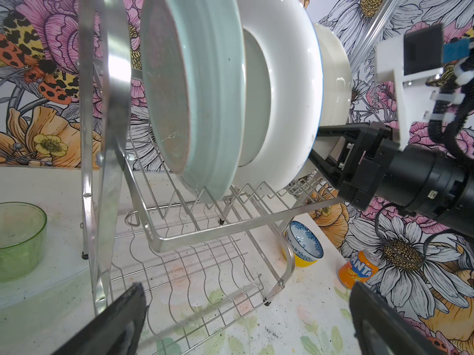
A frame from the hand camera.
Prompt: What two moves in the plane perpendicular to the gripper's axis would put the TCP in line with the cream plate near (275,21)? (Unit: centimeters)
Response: right by 2.4, up by 11.8

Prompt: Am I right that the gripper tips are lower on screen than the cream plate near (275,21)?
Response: yes

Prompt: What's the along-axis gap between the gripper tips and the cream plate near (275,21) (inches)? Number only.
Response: 5.5

